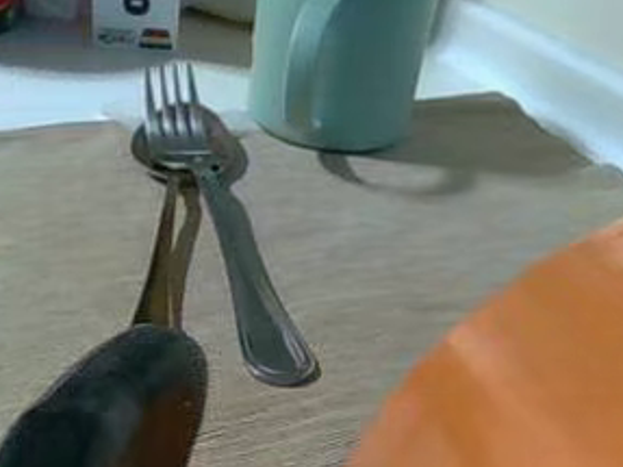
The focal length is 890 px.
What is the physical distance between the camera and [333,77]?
1.244ft

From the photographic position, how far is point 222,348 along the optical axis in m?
0.265

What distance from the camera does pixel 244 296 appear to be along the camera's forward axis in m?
0.288

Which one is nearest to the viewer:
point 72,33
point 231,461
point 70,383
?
point 70,383

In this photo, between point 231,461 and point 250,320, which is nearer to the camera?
point 231,461

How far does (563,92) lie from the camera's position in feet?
1.561

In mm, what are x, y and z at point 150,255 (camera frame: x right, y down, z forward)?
(-55, 8, 304)

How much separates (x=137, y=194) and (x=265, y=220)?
0.050m

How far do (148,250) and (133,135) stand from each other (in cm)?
8.3

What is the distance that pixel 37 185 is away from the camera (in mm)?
336

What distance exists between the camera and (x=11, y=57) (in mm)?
454

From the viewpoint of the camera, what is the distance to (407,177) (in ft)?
1.280

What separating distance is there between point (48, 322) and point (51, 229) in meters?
0.056

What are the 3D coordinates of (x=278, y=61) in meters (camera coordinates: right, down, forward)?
(-0.014, -0.073, 0.386)

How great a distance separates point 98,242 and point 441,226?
134mm

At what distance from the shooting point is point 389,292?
30.6 cm

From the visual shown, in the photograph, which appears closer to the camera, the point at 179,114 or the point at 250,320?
the point at 250,320

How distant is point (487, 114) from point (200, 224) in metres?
0.205

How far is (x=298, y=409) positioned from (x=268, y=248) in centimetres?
8.6

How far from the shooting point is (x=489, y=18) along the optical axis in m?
0.526

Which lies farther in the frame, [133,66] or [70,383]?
[133,66]

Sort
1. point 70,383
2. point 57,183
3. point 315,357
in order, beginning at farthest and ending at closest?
point 57,183 → point 315,357 → point 70,383

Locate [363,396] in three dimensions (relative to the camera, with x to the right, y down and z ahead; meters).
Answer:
(0.015, 0.048, 0.255)
